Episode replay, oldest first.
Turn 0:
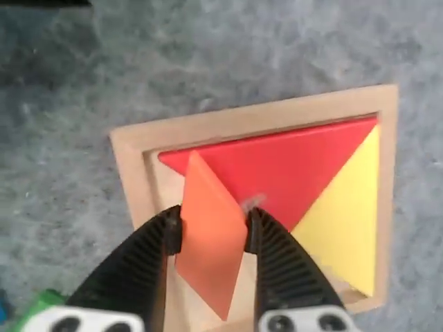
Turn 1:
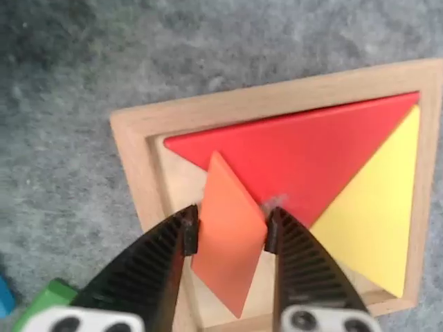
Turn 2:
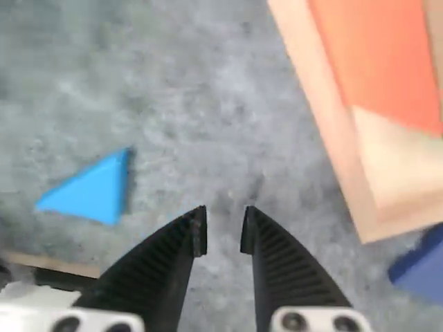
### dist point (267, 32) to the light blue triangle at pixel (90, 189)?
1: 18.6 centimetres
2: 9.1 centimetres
2: 9.1 centimetres

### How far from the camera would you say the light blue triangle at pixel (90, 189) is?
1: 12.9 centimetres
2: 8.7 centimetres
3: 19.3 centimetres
1: 12.9 centimetres

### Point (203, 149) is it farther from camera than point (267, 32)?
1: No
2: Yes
2: Yes

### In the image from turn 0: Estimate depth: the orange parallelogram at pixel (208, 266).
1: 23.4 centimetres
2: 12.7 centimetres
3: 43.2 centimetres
2: 12.7 centimetres

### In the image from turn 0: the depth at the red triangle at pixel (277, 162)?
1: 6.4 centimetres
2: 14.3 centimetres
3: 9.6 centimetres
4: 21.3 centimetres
2: 14.3 centimetres

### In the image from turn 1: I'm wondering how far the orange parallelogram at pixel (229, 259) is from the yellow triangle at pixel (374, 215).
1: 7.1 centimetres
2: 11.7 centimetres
1: 7.1 centimetres

